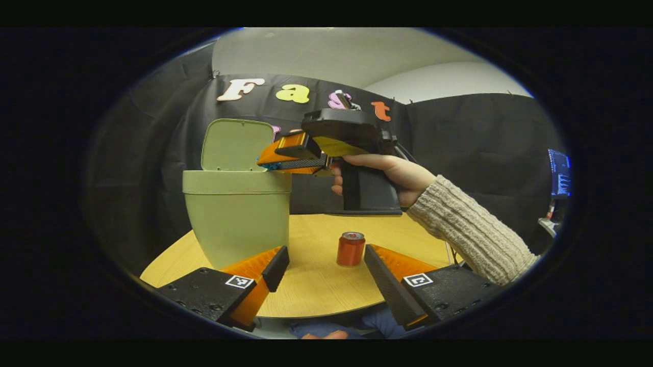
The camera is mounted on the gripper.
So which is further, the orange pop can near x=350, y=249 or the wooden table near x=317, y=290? orange pop can
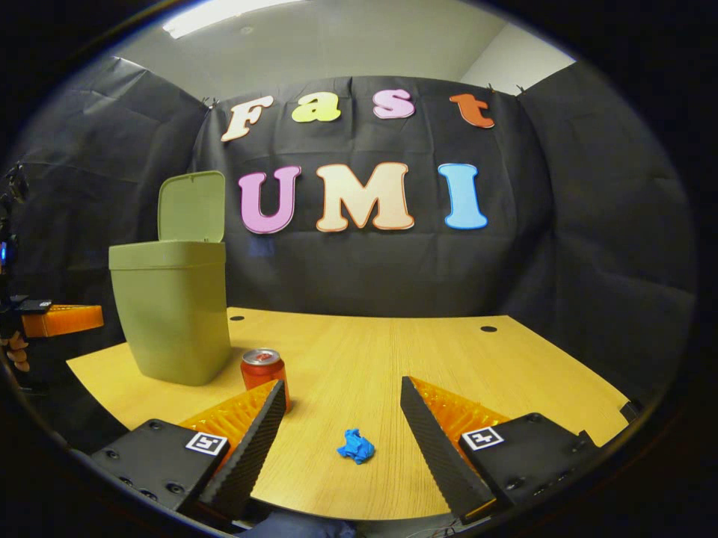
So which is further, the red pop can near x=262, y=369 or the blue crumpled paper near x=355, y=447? red pop can
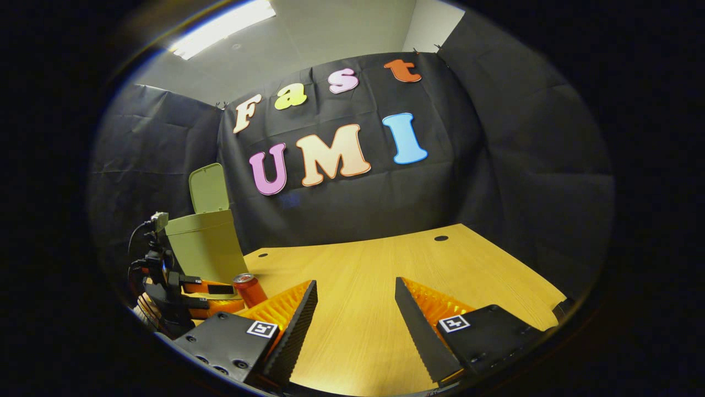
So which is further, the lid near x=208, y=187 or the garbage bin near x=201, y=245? lid
